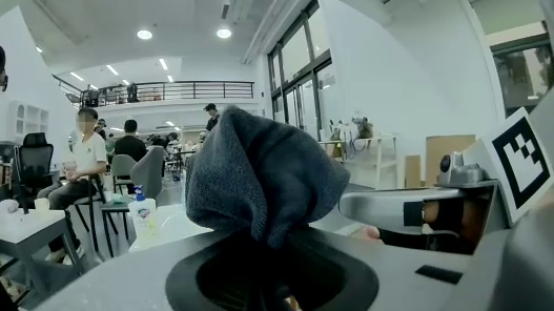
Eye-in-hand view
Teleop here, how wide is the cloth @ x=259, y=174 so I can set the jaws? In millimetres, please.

Approximately 71 millimetres.

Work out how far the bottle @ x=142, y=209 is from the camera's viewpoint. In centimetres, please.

Approximately 43.0 centimetres.

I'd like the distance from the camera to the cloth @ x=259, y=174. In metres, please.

Approximately 0.100 metres.

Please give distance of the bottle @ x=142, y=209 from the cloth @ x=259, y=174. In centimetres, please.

Approximately 55.8 centimetres.

